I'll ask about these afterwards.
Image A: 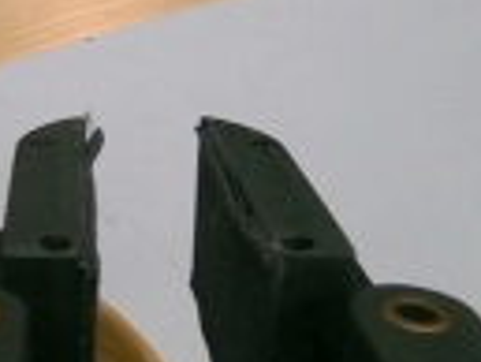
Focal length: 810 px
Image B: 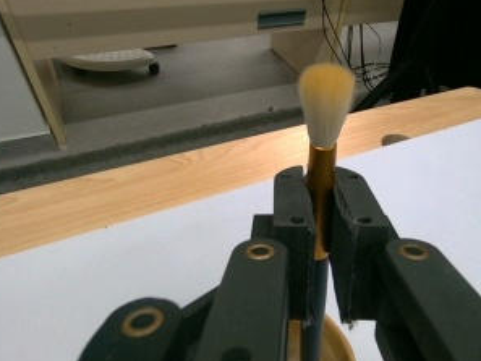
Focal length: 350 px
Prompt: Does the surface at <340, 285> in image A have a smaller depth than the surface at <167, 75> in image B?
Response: yep

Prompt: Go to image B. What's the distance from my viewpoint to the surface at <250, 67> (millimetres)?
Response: 1845mm

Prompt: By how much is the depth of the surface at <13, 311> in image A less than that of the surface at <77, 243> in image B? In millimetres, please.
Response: 223mm

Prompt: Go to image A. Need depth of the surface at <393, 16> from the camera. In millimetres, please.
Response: 425mm

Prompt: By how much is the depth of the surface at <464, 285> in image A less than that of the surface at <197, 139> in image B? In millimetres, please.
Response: 1066mm

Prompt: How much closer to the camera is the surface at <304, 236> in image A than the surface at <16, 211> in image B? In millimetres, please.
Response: 257mm

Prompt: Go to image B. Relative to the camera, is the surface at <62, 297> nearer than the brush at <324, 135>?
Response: nope

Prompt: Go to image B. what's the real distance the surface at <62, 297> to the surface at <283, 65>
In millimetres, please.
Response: 1807mm

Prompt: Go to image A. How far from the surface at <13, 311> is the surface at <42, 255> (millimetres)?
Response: 8mm

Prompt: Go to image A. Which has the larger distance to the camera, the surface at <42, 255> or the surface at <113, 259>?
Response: the surface at <113, 259>

